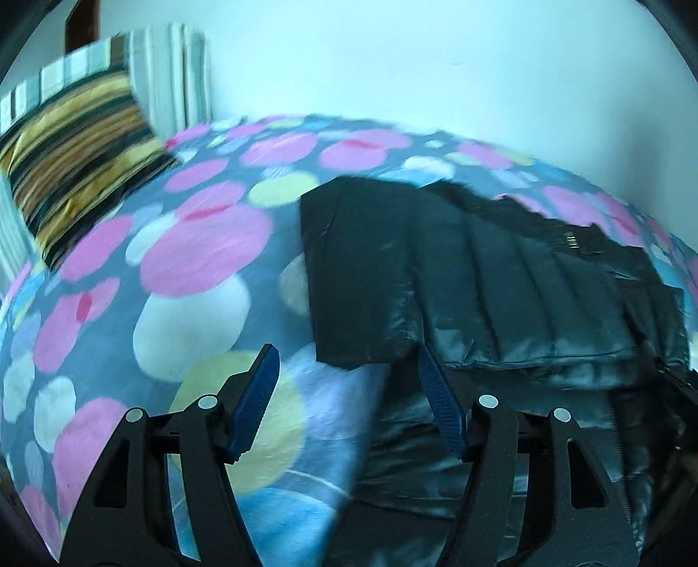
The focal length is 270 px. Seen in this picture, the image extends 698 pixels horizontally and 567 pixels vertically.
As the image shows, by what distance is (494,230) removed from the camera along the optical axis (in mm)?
193

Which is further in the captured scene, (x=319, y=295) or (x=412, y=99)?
(x=412, y=99)

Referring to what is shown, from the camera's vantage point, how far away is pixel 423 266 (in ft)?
0.50

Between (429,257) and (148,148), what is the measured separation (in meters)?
0.67

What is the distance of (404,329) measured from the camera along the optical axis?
0.13 m

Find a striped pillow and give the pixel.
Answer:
(70, 148)

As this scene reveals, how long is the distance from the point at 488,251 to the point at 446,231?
0.115 feet

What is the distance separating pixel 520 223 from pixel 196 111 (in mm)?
946

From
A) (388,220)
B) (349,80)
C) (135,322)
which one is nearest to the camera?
(388,220)

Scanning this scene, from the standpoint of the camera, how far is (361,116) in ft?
2.01

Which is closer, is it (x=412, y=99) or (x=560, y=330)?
(x=560, y=330)

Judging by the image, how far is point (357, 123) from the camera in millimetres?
577

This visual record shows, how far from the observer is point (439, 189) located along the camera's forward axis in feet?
0.93

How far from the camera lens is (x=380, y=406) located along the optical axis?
0.16m

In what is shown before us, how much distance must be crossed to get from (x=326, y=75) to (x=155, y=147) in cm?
47.2

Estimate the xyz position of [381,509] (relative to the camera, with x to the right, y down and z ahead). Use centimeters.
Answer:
(1.8, 13.1, 11.4)

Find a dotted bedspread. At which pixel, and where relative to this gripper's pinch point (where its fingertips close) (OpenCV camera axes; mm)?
(183,271), offset (-177, -47, 117)

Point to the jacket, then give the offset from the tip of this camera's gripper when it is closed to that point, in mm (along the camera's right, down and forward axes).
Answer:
(502, 288), offset (96, -31, 22)

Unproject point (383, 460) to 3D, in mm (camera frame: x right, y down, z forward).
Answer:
(19, 104, 133)

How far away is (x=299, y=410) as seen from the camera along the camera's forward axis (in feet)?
0.53
